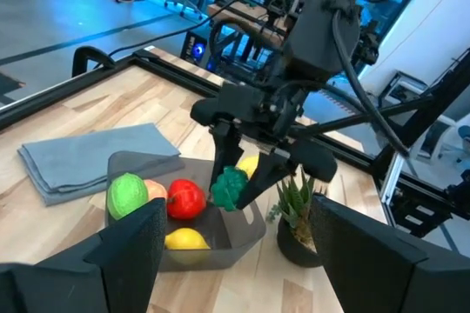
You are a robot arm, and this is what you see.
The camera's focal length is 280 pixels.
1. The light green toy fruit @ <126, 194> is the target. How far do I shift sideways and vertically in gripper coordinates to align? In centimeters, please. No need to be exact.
Left 11 cm, down 10 cm
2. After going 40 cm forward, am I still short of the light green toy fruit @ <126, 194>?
Nope
